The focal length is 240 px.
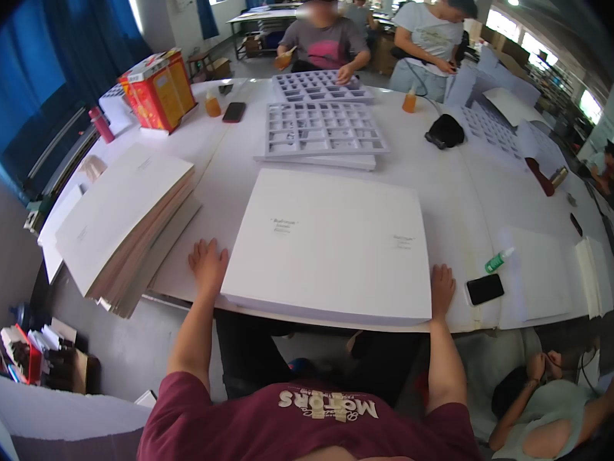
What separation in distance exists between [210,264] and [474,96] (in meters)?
2.543

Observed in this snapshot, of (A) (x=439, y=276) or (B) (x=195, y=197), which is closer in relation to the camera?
(A) (x=439, y=276)

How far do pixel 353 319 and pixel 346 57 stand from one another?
1441 mm

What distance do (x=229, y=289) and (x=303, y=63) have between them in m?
1.473

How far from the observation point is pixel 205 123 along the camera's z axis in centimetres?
94.3

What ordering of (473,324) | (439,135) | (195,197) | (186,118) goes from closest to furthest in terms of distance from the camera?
(473,324) < (195,197) < (439,135) < (186,118)

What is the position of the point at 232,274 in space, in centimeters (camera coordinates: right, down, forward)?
(-14.9, 8.8, 45.0)

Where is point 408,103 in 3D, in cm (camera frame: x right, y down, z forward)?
(50.4, -62.7, 97.3)

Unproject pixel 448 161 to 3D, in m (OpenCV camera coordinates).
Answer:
(0.591, -0.287, 0.826)

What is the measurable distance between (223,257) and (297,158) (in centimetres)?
38.5

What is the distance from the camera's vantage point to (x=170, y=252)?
607 mm

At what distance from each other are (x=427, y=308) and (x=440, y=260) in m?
0.254

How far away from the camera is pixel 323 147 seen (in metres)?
0.768

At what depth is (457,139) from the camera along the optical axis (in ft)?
2.923

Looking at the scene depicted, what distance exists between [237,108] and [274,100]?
182mm

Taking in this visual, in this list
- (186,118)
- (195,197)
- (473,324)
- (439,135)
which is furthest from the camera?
(186,118)

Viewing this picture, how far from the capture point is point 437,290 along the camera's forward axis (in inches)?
20.62

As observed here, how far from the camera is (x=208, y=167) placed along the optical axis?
80.0cm

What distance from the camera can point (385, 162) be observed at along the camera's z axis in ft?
2.513

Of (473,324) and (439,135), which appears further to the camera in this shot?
(439,135)

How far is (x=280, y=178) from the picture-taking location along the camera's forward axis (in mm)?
608

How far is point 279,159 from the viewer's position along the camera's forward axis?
0.738 meters
